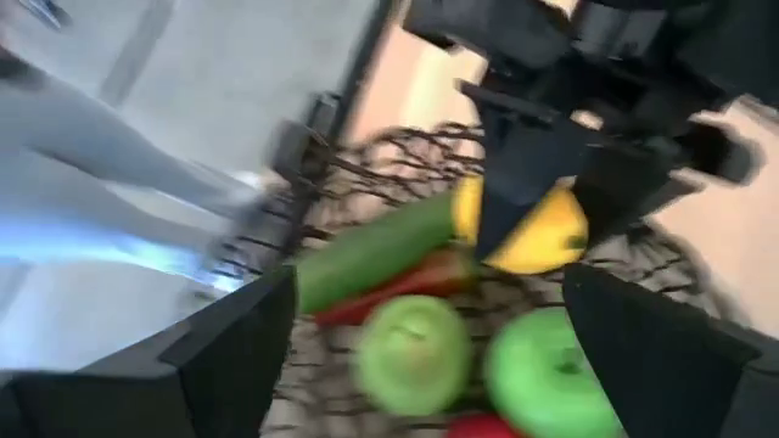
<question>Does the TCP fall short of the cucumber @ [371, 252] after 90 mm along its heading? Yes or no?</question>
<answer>yes</answer>
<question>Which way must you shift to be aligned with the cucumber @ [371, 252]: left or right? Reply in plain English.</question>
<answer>Easy: left.</answer>
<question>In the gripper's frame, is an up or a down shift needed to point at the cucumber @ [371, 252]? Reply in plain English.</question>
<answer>The gripper should go down.</answer>
